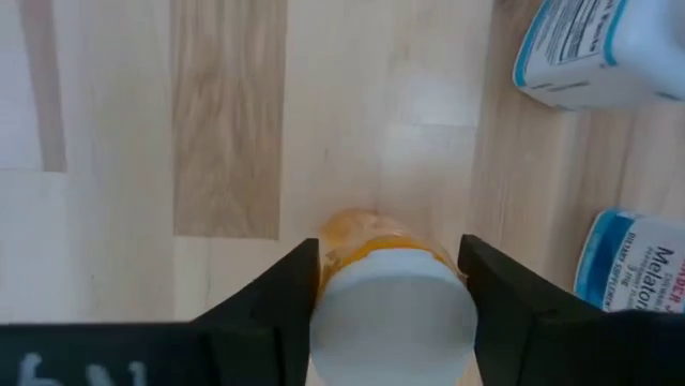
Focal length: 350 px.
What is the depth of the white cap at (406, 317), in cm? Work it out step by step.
True size ≈ 3.9 cm
Edges: (313, 317), (476, 317)
Size in the image = 476 − 313 = 163 px
Distance = focal length × true size / size in the image = 350 × 3.9 / 163 = 8.4 cm
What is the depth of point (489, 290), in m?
0.073
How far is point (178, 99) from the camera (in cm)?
14.4
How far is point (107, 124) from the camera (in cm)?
14.4
